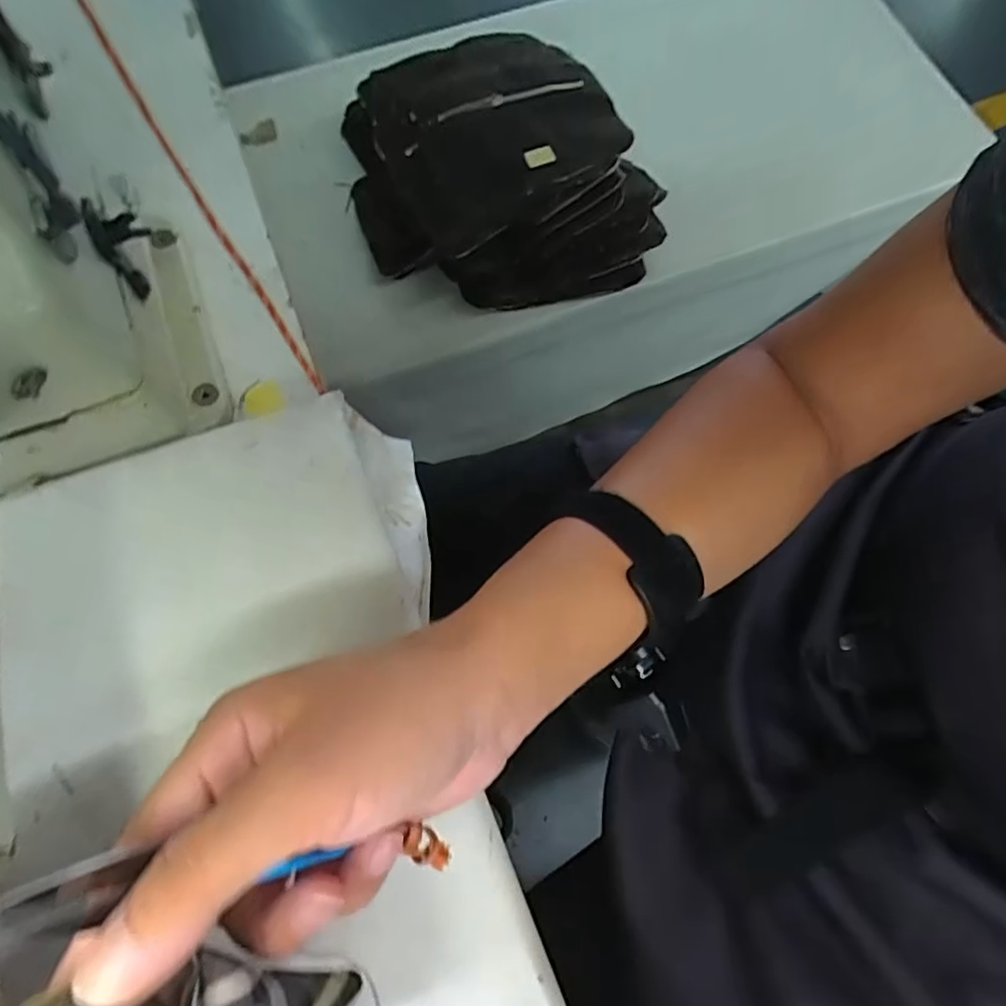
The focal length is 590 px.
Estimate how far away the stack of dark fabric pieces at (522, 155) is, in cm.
58.5
